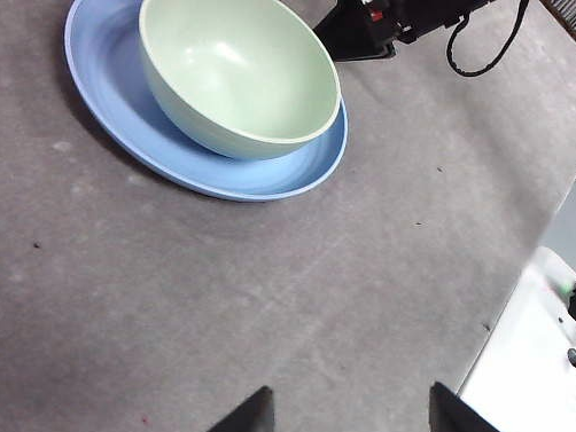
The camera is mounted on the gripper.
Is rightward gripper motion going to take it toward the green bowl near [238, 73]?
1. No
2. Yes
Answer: 1.
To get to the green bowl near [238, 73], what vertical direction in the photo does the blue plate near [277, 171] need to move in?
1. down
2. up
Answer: 2.
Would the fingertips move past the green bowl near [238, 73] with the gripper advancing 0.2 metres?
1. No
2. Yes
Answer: 1.
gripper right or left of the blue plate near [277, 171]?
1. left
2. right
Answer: 2.
